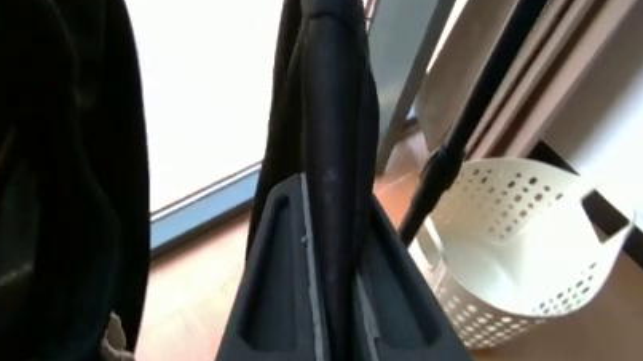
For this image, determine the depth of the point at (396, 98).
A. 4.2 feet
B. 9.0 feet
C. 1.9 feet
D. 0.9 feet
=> A.
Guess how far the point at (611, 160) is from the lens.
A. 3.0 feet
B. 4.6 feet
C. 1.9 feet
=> B.
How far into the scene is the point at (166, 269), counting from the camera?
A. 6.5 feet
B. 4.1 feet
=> B.
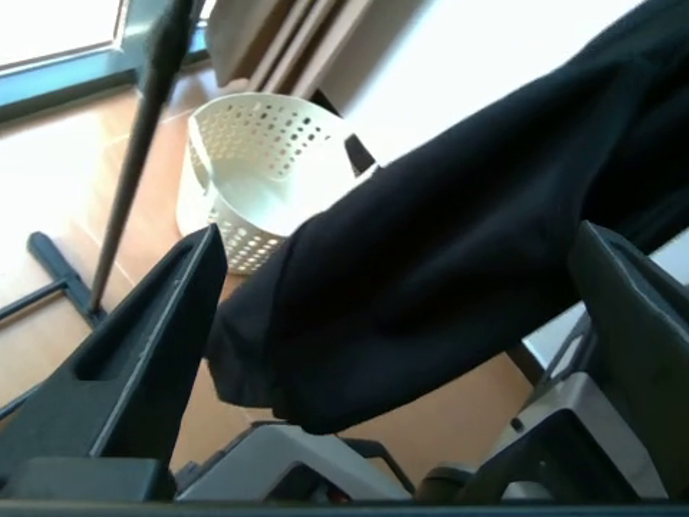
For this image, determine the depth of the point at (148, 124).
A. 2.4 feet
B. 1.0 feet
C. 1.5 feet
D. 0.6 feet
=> C.
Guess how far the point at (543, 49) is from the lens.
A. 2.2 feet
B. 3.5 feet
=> B.
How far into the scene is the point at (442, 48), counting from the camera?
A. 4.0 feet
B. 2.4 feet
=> A.
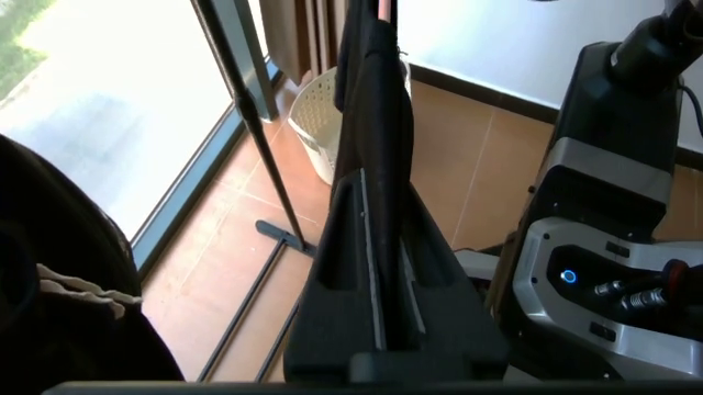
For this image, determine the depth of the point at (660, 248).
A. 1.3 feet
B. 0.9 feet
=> A.
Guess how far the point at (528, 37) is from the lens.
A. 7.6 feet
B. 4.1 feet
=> B.
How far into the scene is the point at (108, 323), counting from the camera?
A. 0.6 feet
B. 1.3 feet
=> B.
